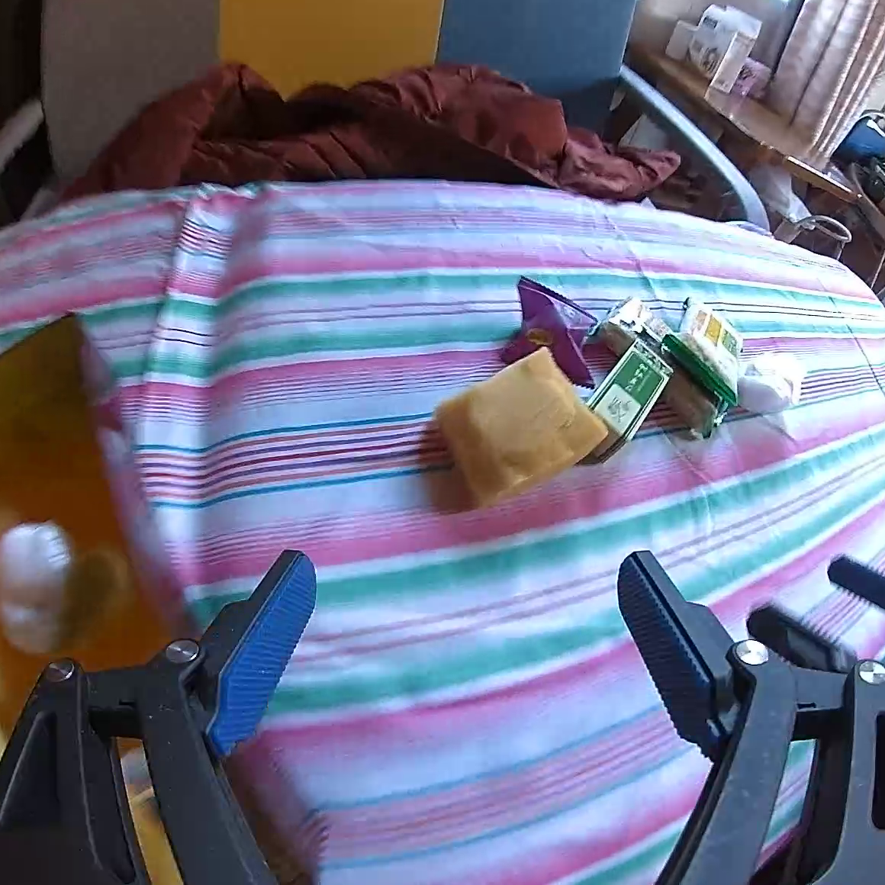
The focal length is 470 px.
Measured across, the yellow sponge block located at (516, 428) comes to 6.8 cm.
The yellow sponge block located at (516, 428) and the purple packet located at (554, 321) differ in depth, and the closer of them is the yellow sponge block.
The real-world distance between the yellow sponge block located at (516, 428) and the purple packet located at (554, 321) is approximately 7.5 cm.
